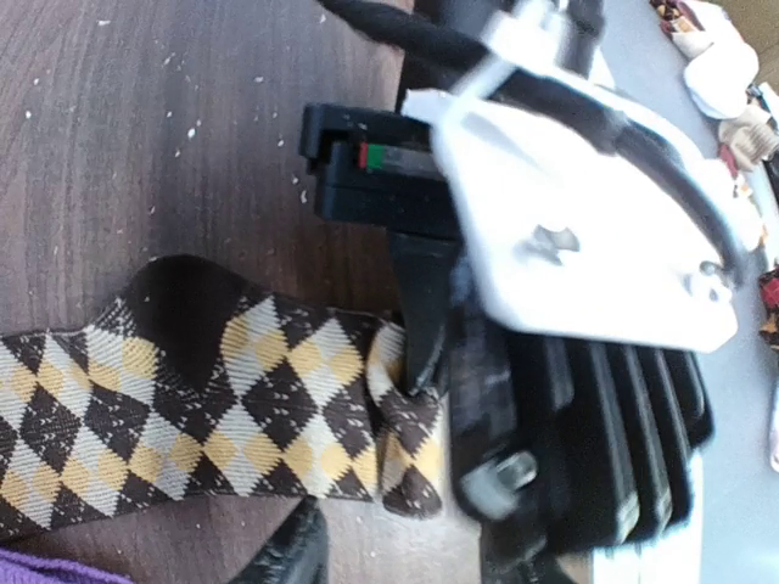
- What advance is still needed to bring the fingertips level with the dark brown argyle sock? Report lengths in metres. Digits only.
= 0.047
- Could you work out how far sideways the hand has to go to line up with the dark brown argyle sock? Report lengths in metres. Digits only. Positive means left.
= 0.069
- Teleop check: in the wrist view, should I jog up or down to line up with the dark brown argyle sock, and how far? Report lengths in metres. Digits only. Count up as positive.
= 0.004
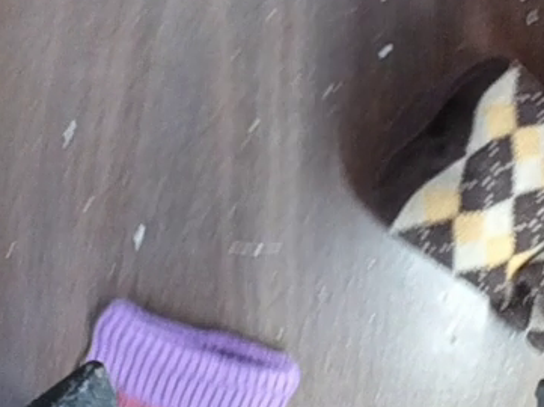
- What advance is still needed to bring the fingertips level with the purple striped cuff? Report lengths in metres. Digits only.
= 0.056
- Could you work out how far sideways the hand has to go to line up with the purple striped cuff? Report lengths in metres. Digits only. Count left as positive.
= 0.039
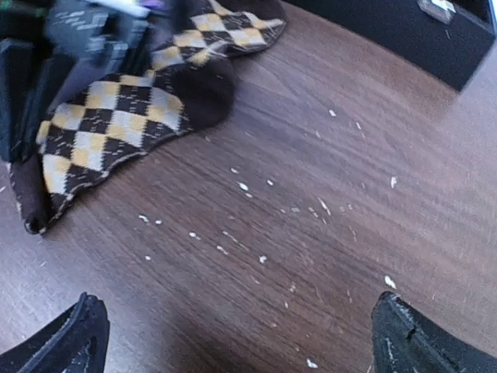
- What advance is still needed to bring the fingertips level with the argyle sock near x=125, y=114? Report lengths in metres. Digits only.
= 0.131
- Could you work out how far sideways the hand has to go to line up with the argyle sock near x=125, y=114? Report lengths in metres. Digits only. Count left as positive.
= 0.075
